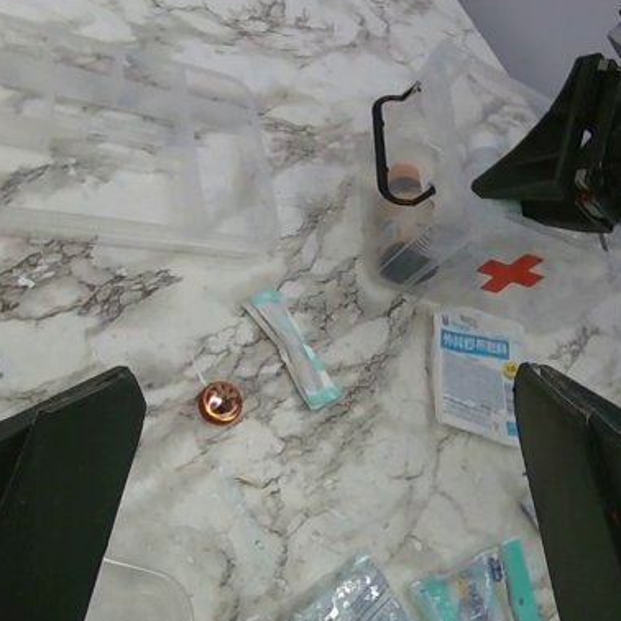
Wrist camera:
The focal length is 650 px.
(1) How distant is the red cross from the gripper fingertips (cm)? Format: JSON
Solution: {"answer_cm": 37.3}
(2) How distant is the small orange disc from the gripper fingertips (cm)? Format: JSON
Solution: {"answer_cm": 25.2}
